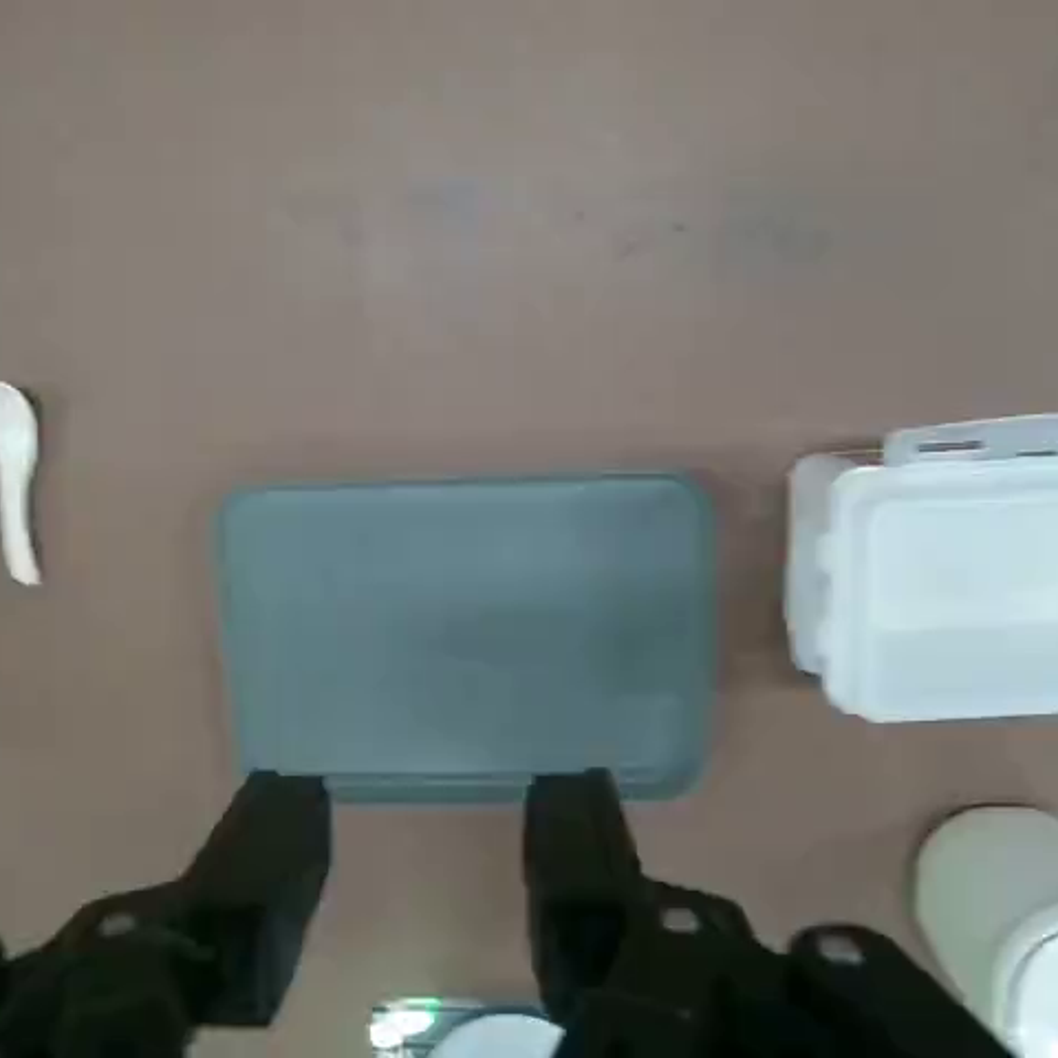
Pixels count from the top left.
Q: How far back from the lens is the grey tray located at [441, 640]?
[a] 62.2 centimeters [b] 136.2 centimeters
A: [a]
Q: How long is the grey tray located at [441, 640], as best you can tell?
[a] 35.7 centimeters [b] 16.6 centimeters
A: [a]
